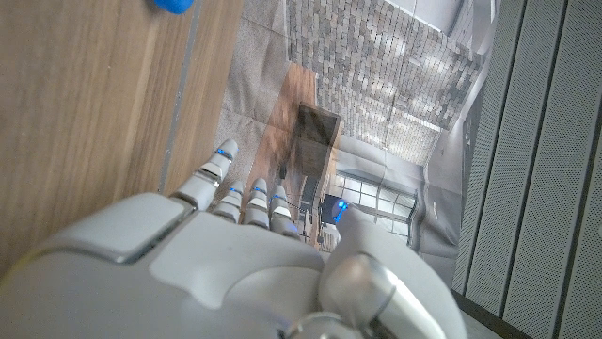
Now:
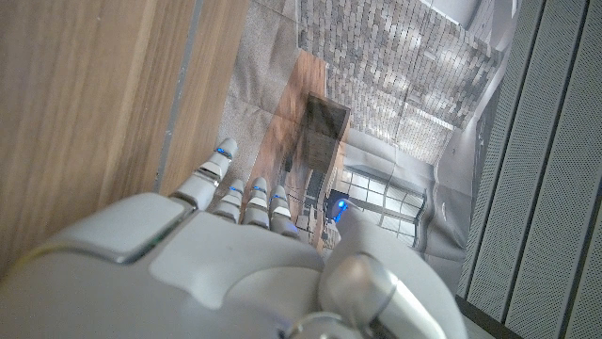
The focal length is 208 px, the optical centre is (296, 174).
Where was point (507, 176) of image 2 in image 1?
[497, 175]
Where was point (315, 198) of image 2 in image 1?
[310, 203]
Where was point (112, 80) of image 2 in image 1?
[119, 115]
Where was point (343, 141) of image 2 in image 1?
[335, 147]
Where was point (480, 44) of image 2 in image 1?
[462, 49]
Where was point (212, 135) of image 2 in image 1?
[209, 144]
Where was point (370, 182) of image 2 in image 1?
[362, 185]
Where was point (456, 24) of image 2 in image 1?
[438, 31]
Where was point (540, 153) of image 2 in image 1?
[528, 149]
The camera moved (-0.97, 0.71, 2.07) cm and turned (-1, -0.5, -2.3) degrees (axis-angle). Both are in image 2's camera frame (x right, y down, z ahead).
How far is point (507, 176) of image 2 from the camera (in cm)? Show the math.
Match in image 1: (497, 175)
Lens distortion: small
Corrected for the turn = (497, 175) rotated by (1, 0.5, 2.3) degrees = (500, 180)
Parallax in x = 500 - 507 = -7 px, too small to triangulate
Depth ≈ 119.7 cm
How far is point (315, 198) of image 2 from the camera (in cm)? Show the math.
Match in image 1: (310, 203)
Lens distortion: small
Corrected for the turn = (310, 203) rotated by (1, 0.5, 2.3) degrees = (311, 200)
Parallax in x = 311 - 315 = -4 px, too small to triangulate
Depth ≈ 56.0 cm
